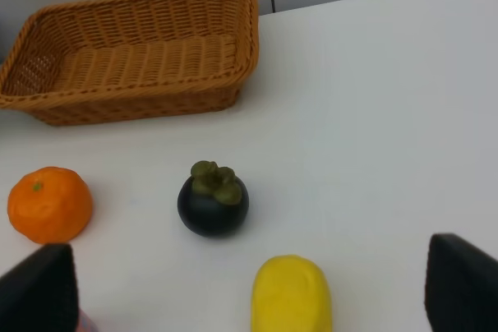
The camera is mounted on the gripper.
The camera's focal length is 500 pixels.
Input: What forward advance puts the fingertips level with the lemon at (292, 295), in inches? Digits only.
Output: 7
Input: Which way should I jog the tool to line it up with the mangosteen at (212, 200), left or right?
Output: left
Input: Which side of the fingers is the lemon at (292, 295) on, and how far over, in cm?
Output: 4 to the right
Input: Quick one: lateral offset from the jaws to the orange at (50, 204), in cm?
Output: 16 to the left
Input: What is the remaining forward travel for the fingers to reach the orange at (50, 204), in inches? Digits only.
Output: 11
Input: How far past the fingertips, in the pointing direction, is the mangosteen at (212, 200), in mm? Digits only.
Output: 259
